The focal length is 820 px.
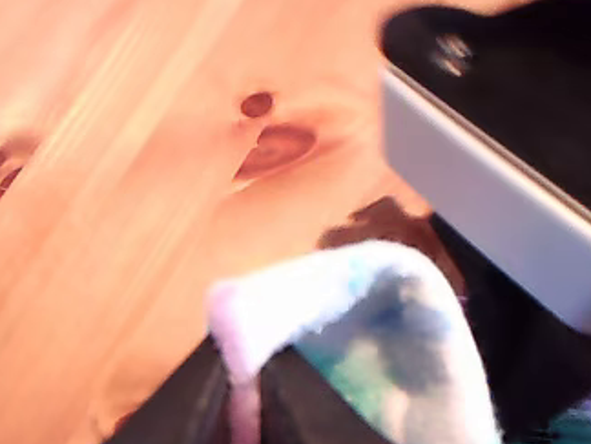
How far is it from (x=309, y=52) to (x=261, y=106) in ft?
0.121

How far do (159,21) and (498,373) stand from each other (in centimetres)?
24.4

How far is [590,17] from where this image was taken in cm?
18.1

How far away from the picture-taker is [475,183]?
0.517ft

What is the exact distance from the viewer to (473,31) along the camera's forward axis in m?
0.170

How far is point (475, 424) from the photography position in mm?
121

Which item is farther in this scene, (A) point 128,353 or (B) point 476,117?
(A) point 128,353

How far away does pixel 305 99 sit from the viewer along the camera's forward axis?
378 millimetres

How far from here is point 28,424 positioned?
0.321 metres

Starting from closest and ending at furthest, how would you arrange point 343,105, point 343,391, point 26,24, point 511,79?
point 343,391 → point 511,79 → point 343,105 → point 26,24

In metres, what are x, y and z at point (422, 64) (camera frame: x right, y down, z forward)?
(0.025, -0.031, 0.165)

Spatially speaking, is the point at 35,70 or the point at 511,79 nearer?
the point at 511,79

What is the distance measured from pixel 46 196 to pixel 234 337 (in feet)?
0.892

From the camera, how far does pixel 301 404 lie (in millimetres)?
104

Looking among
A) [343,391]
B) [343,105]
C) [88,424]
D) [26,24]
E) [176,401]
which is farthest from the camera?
[26,24]

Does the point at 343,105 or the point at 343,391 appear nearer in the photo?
the point at 343,391

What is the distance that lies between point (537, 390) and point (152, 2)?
270 mm

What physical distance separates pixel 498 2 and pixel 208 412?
0.333 metres

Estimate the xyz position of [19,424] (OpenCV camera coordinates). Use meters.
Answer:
(-0.109, 0.080, 0.322)

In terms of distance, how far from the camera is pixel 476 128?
0.153m

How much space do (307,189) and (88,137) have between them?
107mm

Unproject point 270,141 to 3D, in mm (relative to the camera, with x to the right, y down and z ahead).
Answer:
(-11, -36, 370)

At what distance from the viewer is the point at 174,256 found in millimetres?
348
